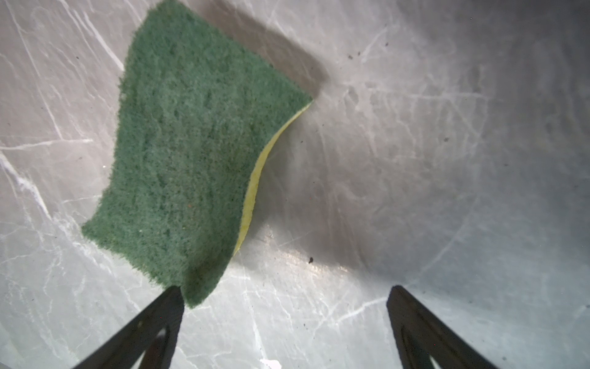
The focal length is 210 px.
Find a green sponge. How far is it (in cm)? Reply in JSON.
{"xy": [207, 109], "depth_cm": 8.3}
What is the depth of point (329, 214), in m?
0.109
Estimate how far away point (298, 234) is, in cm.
11.3
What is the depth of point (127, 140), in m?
0.089
